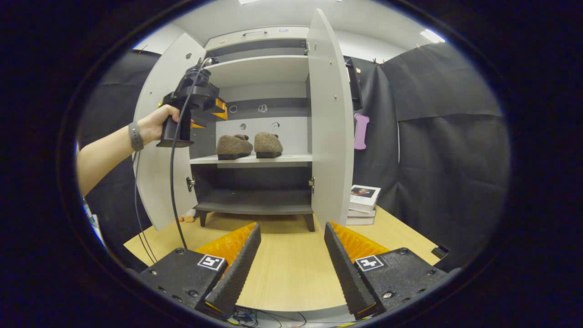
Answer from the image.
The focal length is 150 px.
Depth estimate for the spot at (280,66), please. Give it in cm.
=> 47.3 centimetres
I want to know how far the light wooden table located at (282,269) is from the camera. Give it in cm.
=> 30.8 centimetres
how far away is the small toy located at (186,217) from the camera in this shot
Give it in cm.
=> 50.9 centimetres
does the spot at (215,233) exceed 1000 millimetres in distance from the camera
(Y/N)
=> N
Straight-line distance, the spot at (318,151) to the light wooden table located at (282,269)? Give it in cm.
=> 39.0 centimetres
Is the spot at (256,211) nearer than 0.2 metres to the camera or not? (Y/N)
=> N
